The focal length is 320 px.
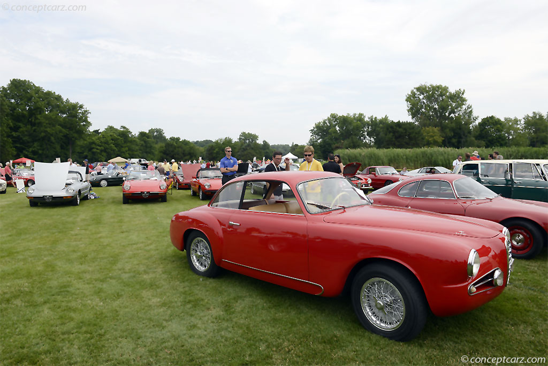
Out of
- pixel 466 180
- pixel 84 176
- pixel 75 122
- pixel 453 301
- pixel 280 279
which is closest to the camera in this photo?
pixel 453 301

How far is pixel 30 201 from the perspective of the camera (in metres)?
12.1

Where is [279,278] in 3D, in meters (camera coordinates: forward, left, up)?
(3.86, -0.06, -1.13)

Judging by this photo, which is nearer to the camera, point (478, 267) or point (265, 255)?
point (478, 267)

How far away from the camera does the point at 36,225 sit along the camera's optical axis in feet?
28.5

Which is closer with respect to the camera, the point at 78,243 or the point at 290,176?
the point at 290,176

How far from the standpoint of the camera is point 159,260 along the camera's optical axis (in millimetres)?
5758

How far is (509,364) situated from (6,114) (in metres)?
73.6

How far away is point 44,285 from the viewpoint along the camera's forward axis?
4.61m

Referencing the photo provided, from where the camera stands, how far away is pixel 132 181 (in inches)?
531

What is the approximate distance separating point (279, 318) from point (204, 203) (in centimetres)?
1007

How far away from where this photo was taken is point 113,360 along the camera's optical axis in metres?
2.91

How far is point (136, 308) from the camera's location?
3906 mm

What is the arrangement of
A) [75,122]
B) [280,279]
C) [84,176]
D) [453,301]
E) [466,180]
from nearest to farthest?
[453,301] → [280,279] → [466,180] → [84,176] → [75,122]

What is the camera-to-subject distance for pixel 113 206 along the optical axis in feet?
40.7

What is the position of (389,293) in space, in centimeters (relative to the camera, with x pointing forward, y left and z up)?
(307, -109, -105)

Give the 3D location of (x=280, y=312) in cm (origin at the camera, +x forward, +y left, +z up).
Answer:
(376, -8, -150)

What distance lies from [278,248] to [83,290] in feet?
9.28

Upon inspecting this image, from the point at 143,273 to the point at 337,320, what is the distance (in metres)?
3.20

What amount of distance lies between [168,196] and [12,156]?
53609 millimetres

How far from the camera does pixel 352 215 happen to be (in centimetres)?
363

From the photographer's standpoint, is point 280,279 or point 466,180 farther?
point 466,180

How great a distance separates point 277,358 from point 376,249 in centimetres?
134
